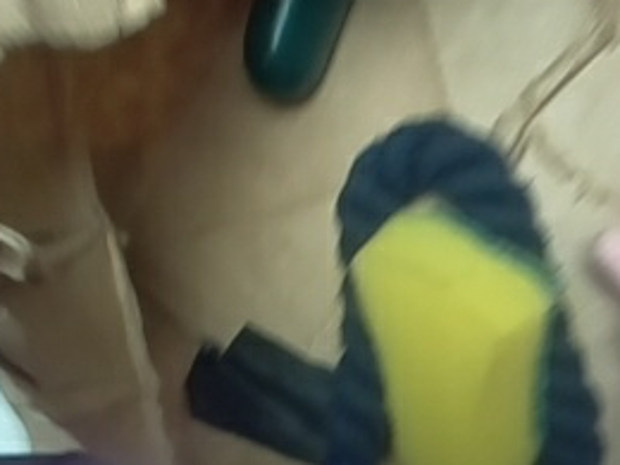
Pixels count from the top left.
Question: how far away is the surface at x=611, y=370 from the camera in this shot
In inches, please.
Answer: 7.5

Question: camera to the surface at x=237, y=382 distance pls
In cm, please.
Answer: 22.3

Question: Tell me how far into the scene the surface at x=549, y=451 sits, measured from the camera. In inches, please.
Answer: 7.3

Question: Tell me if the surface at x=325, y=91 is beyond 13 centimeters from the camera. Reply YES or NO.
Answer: YES

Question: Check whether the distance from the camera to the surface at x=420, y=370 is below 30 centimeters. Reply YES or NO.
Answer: YES

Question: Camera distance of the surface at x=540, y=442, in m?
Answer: 0.185

